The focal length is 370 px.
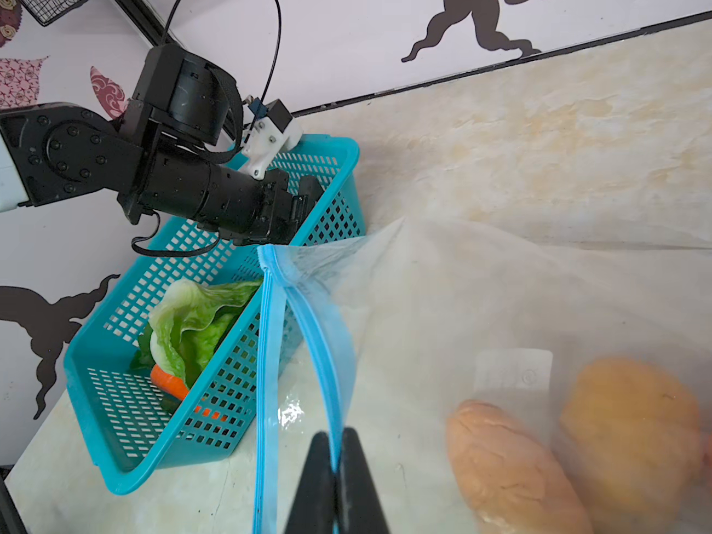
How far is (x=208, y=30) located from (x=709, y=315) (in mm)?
798

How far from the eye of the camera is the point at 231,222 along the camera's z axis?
344mm

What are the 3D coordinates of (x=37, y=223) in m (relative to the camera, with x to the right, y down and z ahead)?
(-0.536, -0.069, 0.583)

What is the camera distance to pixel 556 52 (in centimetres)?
48.3

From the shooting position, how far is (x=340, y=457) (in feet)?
0.274

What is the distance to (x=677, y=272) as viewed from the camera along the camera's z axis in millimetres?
277

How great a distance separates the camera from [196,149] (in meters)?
0.309

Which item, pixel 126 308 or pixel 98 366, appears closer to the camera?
pixel 98 366

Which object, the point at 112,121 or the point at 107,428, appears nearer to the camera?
the point at 112,121

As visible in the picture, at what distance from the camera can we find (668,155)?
0.323 meters

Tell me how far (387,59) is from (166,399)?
0.553 m

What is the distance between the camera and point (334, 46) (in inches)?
23.64

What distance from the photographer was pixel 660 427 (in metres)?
0.212

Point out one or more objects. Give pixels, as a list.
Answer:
- bag [564, 291]
- zipper [274, 348]

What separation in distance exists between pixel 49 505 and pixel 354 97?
2.354 ft

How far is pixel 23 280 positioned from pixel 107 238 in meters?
0.140

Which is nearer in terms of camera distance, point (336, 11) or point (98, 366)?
point (98, 366)

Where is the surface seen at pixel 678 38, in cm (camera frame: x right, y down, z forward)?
(32.6, -21.8, 37.9)
